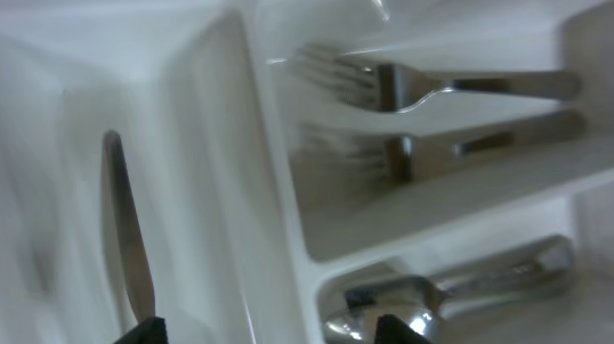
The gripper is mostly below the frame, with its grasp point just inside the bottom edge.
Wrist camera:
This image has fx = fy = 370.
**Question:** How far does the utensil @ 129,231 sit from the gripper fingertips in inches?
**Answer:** 3.6 in

